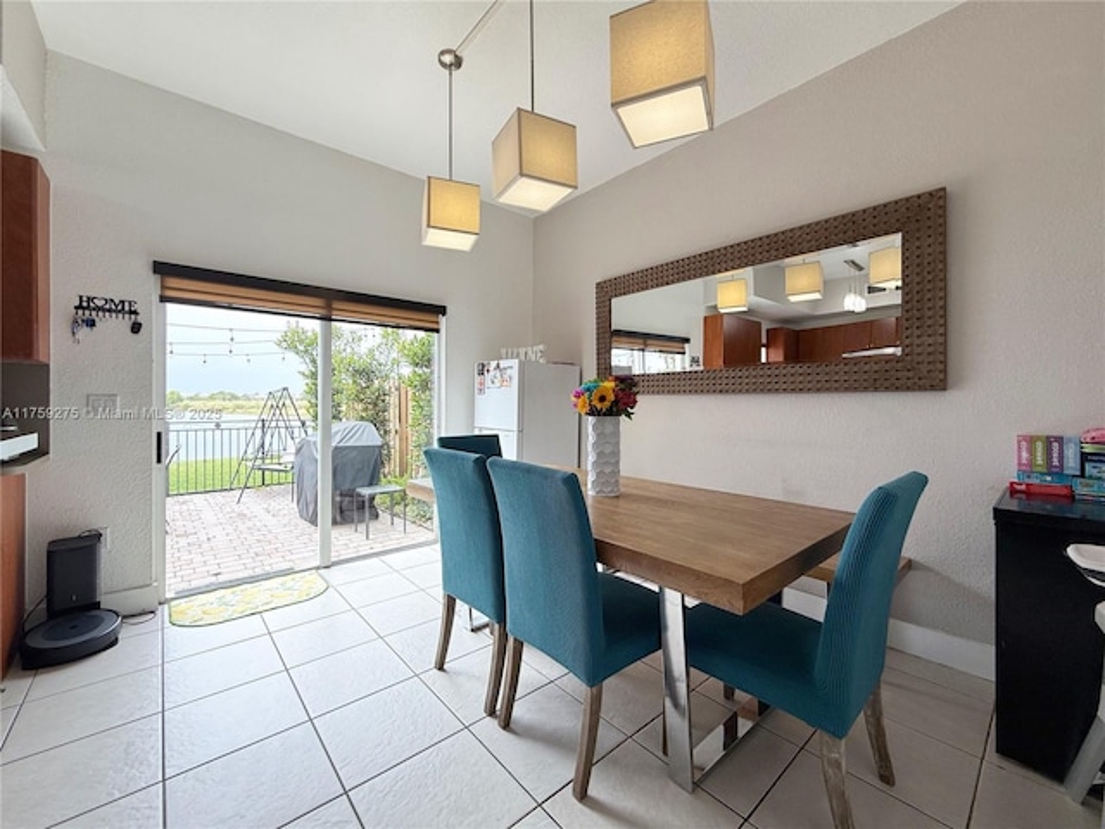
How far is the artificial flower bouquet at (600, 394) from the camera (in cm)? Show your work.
Opposite edges: (571, 394), (637, 397)
Real size ≈ 30.6 cm
Size in the image = √((637 - 571)² + (397 - 394)²) = 66 px
Focal length ≈ 460 px
Distance = focal length × real size / size in the image = 460 × 30.6 / 66 = 213.3 cm
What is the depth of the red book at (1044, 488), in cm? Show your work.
Opposite edges: (1007, 488), (1073, 492)
Real size ≈ 25.5 cm
Size in the image = √((1073 - 1007)² + (492 - 488)²) = 66 px
Distance = focal length × real size / size in the image = 460 × 25.5 / 66 = 177.7 cm
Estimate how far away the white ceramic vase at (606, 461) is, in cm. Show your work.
Opposite edges: (604, 416), (604, 497)
Real size ≈ 38.0 cm
Size in the image = 497 - 416 = 81 px
Distance = focal length × real size / size in the image = 460 × 38.0 / 81 = 215.8 cm
